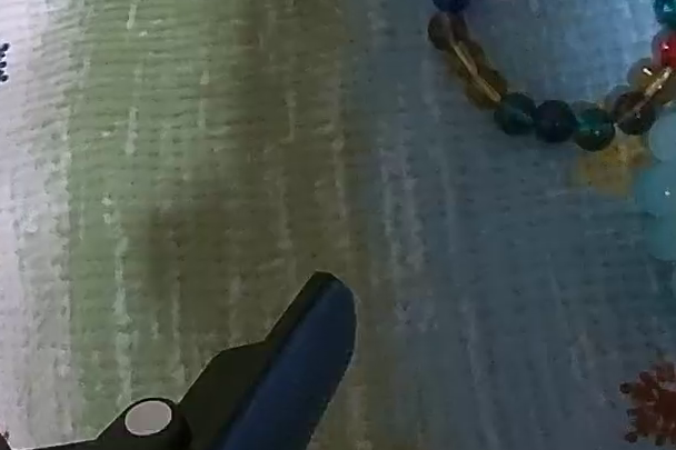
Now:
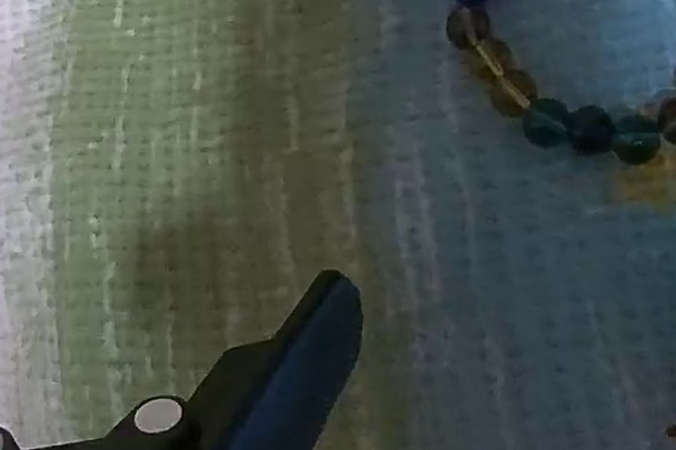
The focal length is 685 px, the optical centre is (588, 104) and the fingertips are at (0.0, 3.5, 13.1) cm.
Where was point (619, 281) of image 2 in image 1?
[579, 254]
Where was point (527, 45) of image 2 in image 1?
[499, 47]
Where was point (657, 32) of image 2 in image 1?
[614, 36]
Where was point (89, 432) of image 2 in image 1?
[91, 413]
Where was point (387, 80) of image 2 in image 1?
[376, 76]
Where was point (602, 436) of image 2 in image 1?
[562, 392]
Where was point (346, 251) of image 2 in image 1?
[337, 229]
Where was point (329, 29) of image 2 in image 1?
[325, 31]
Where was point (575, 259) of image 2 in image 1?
[541, 235]
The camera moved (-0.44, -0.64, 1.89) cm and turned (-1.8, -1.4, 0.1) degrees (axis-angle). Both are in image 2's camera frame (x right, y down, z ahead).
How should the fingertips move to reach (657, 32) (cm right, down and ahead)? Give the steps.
Same point in image 1: (614, 36)
Lens distortion: small
Corrected for the turn = (614, 36) rotated by (1.8, 1.4, -0.1) degrees = (631, 14)
Shift in x = 631 - 657 = -26 px
Pixels from centre = 631 - 588 = 43 px
Depth = (focal length * move right - pixels from centre * move ahead) / shift = (685 * (-0.44) - 43 * 1.89) / (-26) = (-301.4 - 81.27) / (-26) = -382.67 / (-26) = 14.7 cm
Right of the camera = (x - centre x) * depth / focal length = (657 - 588) * 14.7 / 685 = 1.5 cm
Down from the camera = (y - centre y) * depth / focal length = (32 - 104) * 14.7 / 685 = -1.5 cm
Offset = (right, down, depth) - fingertips = (1.5, -1.5, 14.7) - (0.0, 3.5, 13.1) = (1.5, -5.0, 1.6) cm
Between the fingers? no
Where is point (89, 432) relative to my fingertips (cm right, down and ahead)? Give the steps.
Same point in image 1: (91, 413)
Lens distortion: too large to triangulate
Depth by eye ≈ 11.2 cm
Right of the camera ≈ -11.4 cm
Down from the camera ≈ 7.5 cm
Offset = (right, down, depth) - fingertips = (-11.4, 7.5, 11.2) - (0.0, 3.5, 13.1) = (-11.4, 4.0, -1.9) cm
Between the fingers? no
